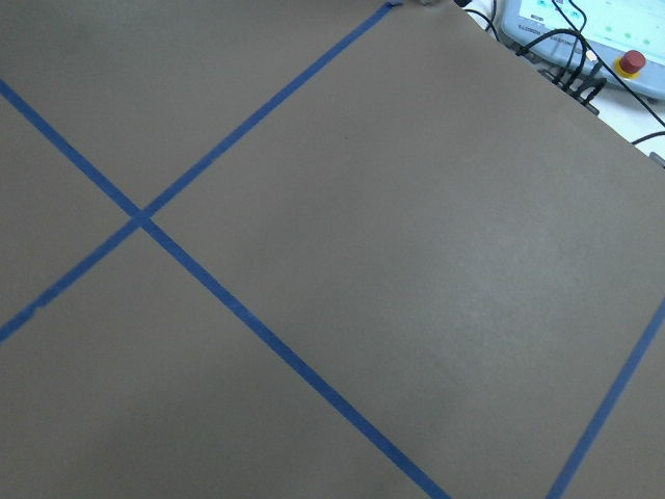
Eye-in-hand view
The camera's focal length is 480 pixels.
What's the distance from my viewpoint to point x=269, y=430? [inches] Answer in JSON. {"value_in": 14.2}
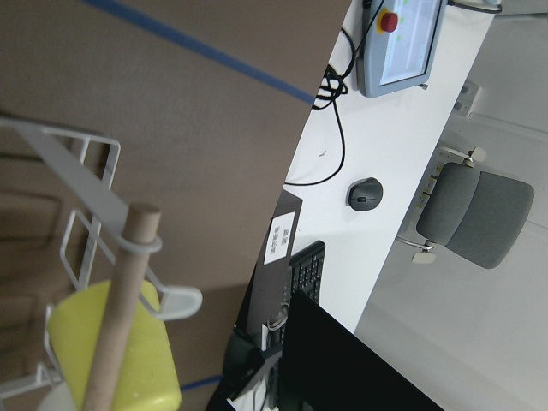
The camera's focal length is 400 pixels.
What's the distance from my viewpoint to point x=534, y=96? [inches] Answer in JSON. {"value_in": 76.7}
